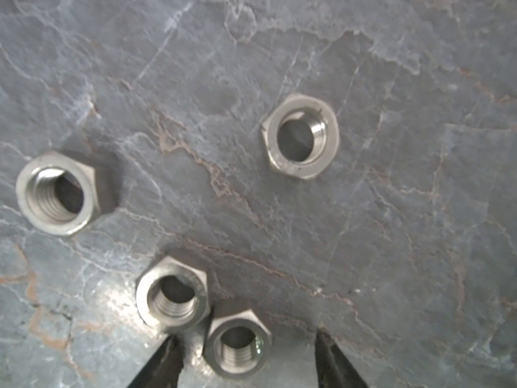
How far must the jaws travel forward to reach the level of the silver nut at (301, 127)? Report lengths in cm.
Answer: The silver nut at (301, 127): 2.8 centimetres.
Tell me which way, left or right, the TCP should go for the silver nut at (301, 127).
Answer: From what I can see, right.
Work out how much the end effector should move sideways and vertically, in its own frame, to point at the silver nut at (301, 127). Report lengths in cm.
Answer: Move 1.6 centimetres right and 7.4 centimetres up.
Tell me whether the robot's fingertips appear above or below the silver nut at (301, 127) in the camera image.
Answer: In the camera image, the robot's fingertips are below the silver nut at (301, 127).
